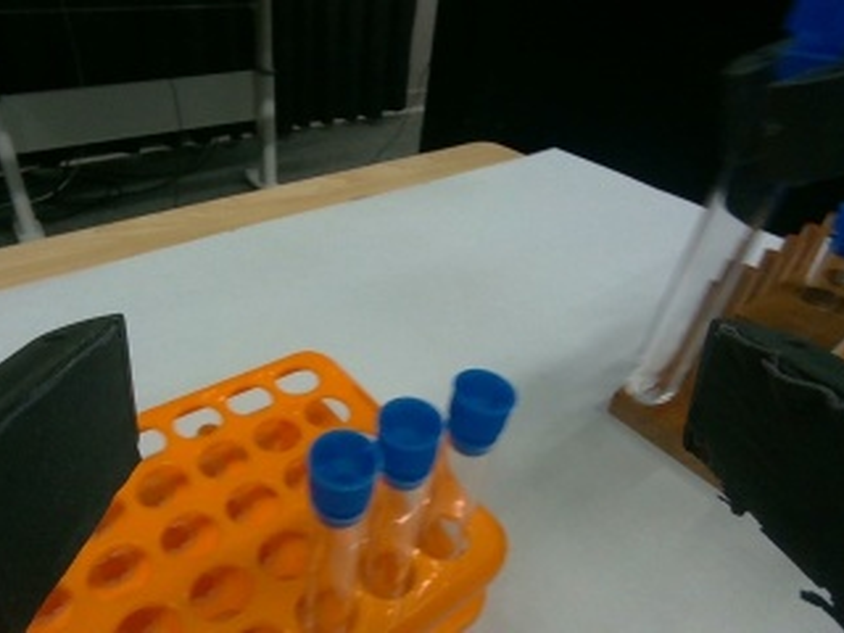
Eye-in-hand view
Give your best guess for how wide the blue cap located at (481, 402) is. Report lengths in m. 0.013m.
Whats the length of the blue cap located at (481, 402)
Report lengths in m. 0.021m.
Is the orange plastic rack located at (191, 563) nearer the camera than the blue cap located at (481, 402), or is it the reverse? The blue cap.
